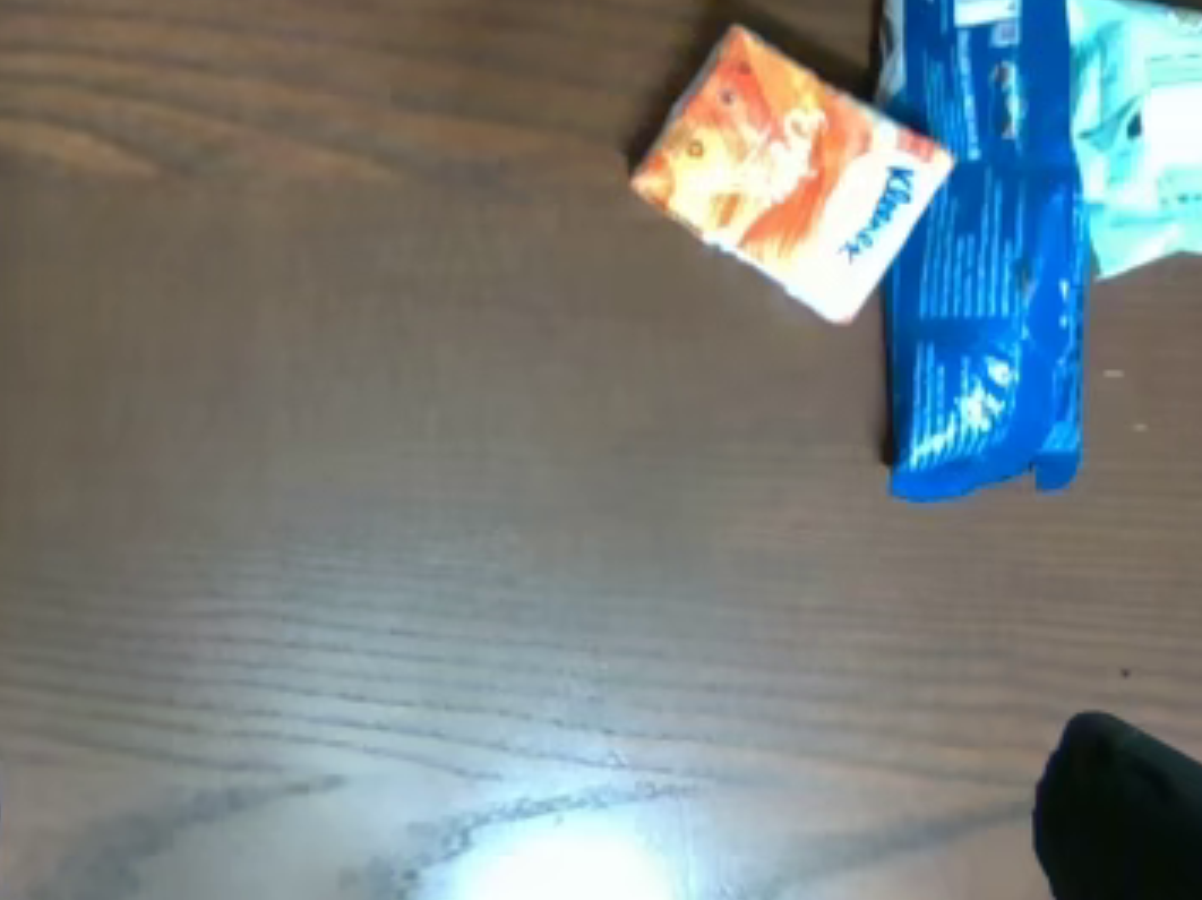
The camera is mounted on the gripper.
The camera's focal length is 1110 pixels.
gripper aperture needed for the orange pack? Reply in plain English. Probably around 2.0 inches.
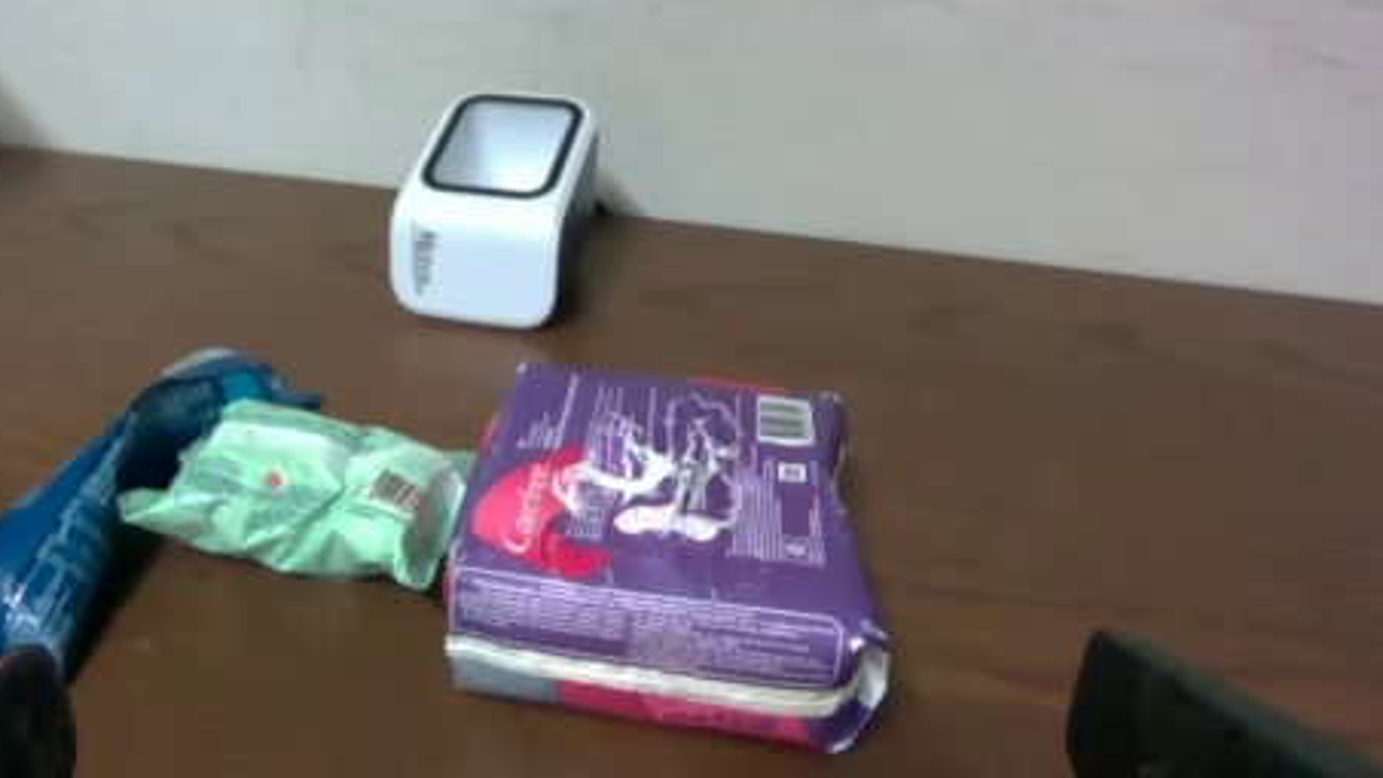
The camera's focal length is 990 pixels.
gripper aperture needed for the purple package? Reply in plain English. Probably around 4.6 inches.
